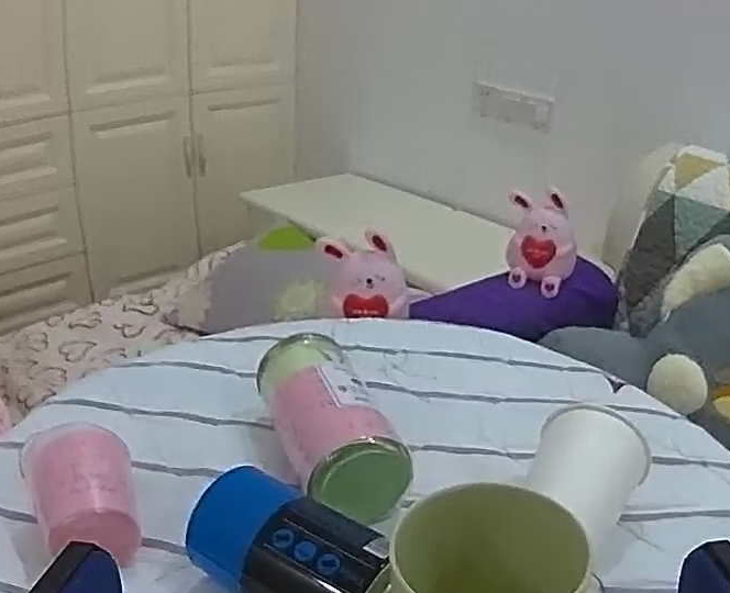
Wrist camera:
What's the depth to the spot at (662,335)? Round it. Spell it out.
ninety-four centimetres
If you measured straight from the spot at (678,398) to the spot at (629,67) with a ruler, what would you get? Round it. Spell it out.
seventy-four centimetres
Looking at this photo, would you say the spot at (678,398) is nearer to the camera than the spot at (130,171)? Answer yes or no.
yes
